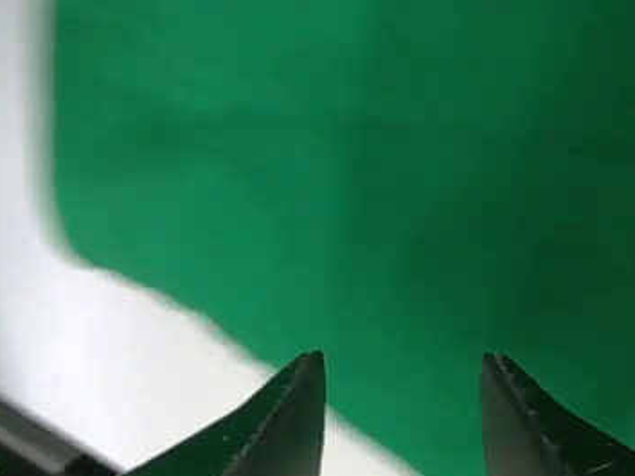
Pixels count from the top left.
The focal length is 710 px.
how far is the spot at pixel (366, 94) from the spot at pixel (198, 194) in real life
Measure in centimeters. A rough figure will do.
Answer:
8cm
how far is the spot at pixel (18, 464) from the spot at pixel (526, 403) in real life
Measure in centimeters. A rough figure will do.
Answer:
45cm
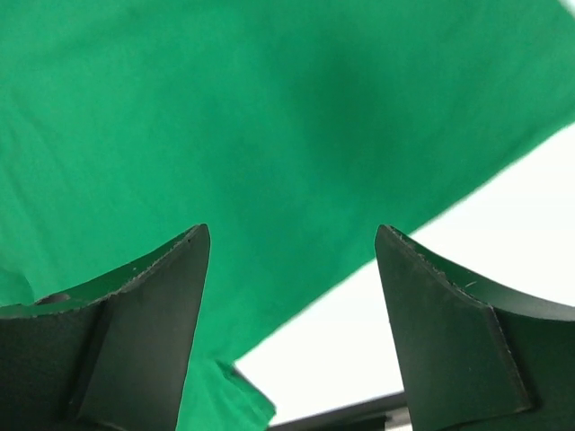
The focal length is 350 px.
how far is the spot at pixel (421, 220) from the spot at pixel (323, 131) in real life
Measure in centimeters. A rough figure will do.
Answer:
10cm
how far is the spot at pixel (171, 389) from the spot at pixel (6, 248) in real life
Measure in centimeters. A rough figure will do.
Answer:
37cm
